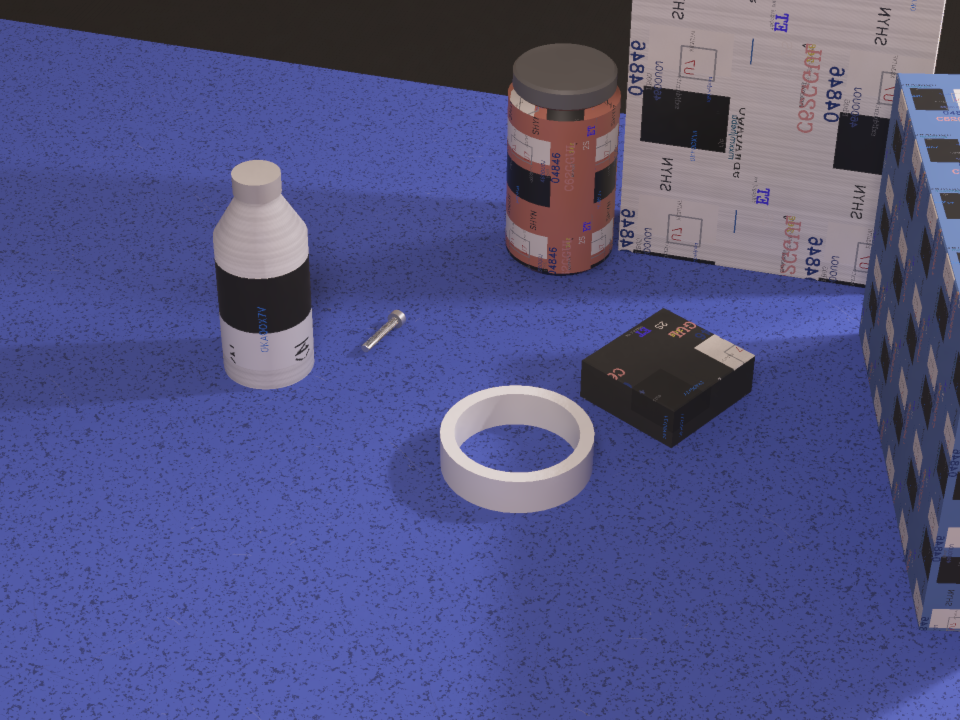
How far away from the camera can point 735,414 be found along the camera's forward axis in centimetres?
126.4

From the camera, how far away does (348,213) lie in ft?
4.755

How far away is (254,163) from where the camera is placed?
1228 millimetres

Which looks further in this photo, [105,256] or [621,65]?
[621,65]

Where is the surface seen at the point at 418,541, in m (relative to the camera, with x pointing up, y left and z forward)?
(-0.105, 0.036, 1.166)

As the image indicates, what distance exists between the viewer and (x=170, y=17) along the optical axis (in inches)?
131.97

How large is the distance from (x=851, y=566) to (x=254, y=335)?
1.289 ft

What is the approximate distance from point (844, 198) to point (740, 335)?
0.380 ft

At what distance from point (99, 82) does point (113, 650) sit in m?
0.644

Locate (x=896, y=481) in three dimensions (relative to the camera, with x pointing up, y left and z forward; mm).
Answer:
(-72, -246, 1186)

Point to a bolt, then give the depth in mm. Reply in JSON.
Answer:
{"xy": [392, 323], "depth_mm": 1327}

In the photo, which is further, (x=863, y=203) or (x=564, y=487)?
(x=863, y=203)

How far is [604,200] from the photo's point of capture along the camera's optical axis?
1358mm

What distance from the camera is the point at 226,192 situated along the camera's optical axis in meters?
1.471

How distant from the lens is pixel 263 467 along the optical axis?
1.219 m

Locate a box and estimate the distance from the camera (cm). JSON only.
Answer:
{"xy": [667, 377], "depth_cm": 124.4}

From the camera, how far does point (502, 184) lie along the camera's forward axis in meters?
1.483

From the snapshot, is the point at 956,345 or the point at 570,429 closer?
the point at 956,345

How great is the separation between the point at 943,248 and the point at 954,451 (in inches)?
4.42
